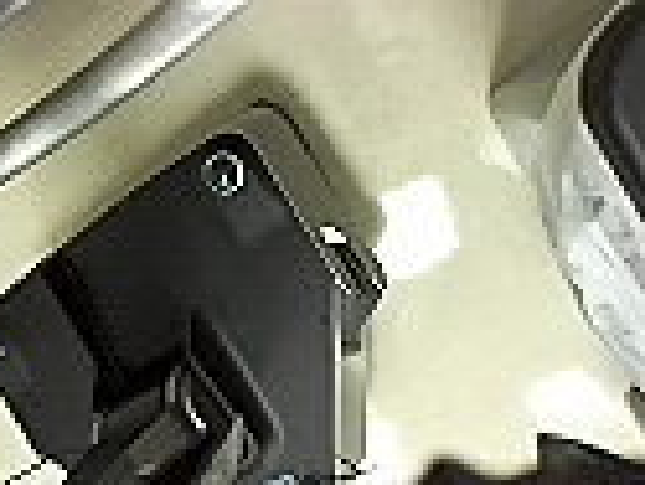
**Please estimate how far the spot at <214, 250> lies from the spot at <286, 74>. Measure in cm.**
roughly 36.8 cm

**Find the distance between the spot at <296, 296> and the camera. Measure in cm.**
roughly 60.5 cm

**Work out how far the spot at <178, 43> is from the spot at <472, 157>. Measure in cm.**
roughly 65.4 cm

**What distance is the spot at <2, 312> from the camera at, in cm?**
roughly 75.2 cm

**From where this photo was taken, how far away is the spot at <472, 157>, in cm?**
roughly 79.6 cm

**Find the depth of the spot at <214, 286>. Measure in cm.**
roughly 63.5 cm

